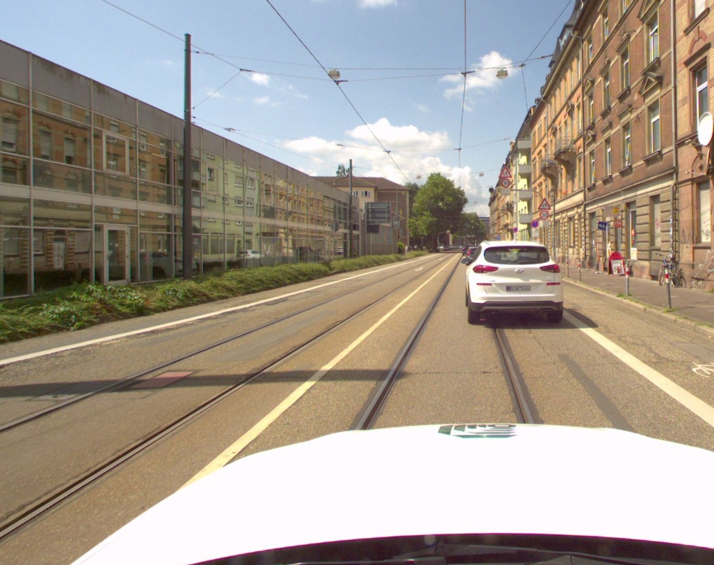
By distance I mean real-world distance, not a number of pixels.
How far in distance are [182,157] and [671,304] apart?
2074 centimetres

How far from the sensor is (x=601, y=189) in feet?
76.0

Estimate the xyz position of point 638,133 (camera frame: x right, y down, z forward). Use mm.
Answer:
(11650, -6052, 17448)

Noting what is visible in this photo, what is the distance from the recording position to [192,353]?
7864 millimetres

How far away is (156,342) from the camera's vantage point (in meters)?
8.95

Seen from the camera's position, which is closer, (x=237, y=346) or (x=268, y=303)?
(x=237, y=346)

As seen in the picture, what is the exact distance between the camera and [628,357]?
6.00 meters

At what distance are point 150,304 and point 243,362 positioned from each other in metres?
7.46

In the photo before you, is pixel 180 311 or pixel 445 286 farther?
pixel 445 286

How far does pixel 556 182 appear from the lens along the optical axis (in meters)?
36.2

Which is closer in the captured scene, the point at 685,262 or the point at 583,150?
the point at 685,262

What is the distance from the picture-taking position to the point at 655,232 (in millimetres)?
16594

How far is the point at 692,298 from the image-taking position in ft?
36.4

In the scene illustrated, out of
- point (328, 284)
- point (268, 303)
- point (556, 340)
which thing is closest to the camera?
point (556, 340)

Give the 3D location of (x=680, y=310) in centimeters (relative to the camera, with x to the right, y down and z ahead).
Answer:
(721, 67, 944)

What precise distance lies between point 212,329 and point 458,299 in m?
6.50

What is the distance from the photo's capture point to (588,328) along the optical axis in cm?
817

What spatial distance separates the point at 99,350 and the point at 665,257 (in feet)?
51.7

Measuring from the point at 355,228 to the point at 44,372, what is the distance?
51057 millimetres

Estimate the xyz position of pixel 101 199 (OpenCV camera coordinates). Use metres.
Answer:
(-8.41, -2.91, 18.81)

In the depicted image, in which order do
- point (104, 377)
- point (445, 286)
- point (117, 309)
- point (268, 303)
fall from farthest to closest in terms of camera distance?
1. point (445, 286)
2. point (268, 303)
3. point (117, 309)
4. point (104, 377)

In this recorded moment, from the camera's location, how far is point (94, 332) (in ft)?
35.7

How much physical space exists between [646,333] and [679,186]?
371 inches
